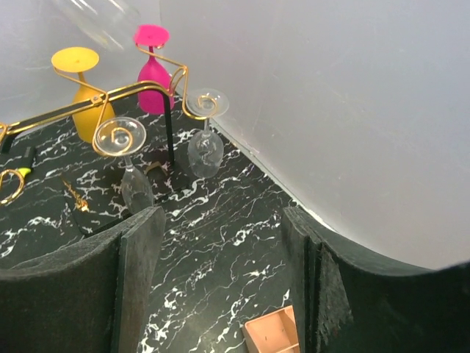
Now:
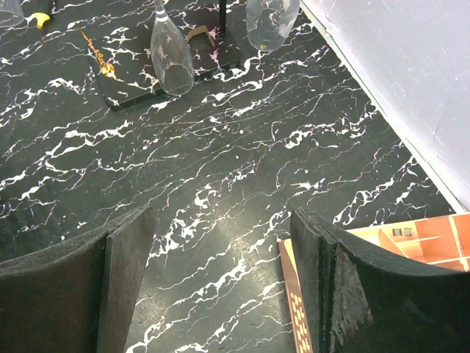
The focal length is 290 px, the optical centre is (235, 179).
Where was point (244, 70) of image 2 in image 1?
[192, 189]
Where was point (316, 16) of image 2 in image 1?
[241, 143]
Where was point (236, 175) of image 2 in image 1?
[197, 275]
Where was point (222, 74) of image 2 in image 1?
[176, 195]
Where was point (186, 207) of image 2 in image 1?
[157, 311]
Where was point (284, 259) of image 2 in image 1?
[249, 342]
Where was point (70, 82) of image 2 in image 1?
[48, 219]
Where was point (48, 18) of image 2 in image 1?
[29, 170]
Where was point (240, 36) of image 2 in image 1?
[186, 165]
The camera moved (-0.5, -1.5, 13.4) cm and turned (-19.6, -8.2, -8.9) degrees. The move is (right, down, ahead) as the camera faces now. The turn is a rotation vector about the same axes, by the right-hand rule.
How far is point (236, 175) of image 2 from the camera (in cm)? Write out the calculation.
Same point in image 1: (197, 275)
Lens distortion: small
Corrected for the turn = (197, 275) rotated by (19.6, 8.2, 8.9) degrees = (234, 169)
Shift in y = 169 - 175 = -6 px, too small to triangulate
Estimated depth ≈ 50.7 cm
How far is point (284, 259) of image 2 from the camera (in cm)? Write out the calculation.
Same point in image 1: (249, 342)
Lens distortion: small
Corrected for the turn = (249, 342) rotated by (19.6, 8.2, 8.9) degrees = (272, 233)
Shift in y = 233 - 259 = -26 px
Pixels from centre = 233 - 179 = 54 px
Depth = (focal length · move down - pixels from centre · move ahead) / shift = (290 · (-1.5) - 54 · 13.4) / (-26) = (-435 - 723.6) / (-26) = -1158.6 / (-26) = 44.6 cm
